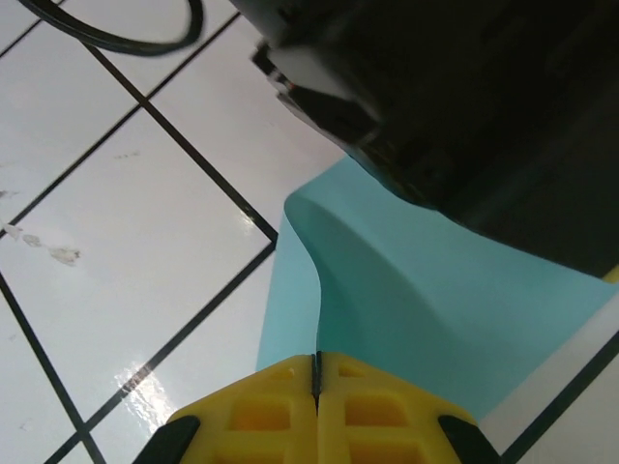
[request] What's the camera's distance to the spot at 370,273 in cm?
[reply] 13.3 cm.
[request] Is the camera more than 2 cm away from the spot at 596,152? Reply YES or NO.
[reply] YES.
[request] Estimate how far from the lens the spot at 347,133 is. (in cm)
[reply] 6.4 cm.
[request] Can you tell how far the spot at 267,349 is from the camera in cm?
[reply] 13.3 cm.
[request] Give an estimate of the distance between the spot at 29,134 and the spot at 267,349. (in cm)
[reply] 16.5 cm.
